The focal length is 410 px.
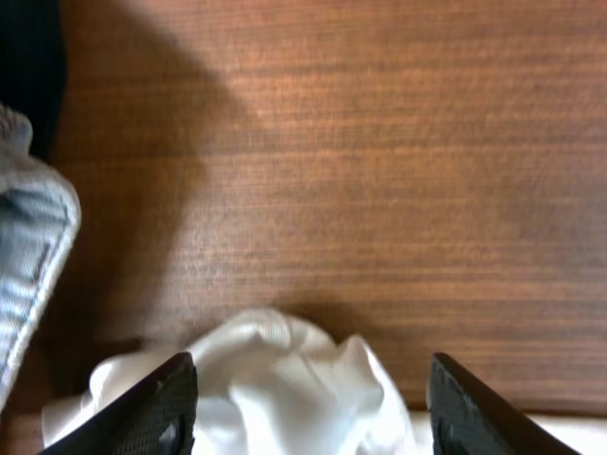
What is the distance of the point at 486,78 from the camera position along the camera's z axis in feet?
0.442

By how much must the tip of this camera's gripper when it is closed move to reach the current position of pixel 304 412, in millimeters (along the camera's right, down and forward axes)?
(-2, 27, 39)

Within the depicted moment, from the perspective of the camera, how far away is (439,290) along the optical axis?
14.0cm

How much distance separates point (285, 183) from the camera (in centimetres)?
14.4

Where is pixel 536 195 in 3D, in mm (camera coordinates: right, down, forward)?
(78, -11, 134)

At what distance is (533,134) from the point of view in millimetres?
134

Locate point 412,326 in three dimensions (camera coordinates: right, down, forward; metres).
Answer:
(0.038, 0.034, 0.141)

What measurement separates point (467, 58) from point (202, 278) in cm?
11.9

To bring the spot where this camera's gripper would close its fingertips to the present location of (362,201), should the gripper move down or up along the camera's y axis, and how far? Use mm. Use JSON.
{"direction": "up", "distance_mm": 43}

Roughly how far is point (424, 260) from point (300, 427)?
0.069 metres

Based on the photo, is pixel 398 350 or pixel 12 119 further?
pixel 398 350

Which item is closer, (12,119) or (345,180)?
(12,119)

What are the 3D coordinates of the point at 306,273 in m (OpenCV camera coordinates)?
(0.001, 0.016, 0.145)

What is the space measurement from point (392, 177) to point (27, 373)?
0.156 m

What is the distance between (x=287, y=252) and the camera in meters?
0.145

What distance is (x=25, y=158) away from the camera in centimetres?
10.0

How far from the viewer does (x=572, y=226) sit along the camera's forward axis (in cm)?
13.4

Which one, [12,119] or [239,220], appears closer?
[12,119]

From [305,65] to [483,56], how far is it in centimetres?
6.0

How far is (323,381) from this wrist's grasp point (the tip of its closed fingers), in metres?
0.043

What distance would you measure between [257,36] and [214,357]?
11.2cm

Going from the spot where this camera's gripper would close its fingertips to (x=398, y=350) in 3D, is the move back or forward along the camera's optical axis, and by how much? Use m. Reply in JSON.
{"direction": "forward", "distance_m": 0.047}

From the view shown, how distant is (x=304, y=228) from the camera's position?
0.473 feet

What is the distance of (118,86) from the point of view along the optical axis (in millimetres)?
150

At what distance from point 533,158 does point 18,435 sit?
215 mm
